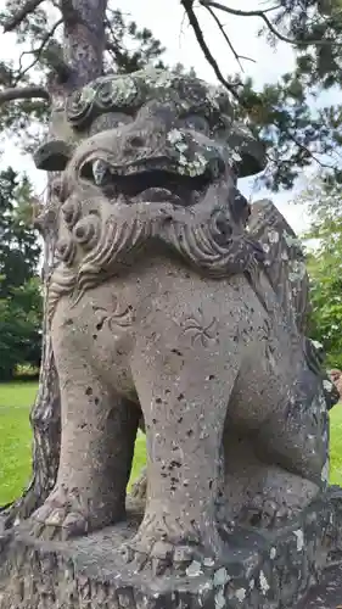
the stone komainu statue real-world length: 0.90 m
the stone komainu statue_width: 0.47 m
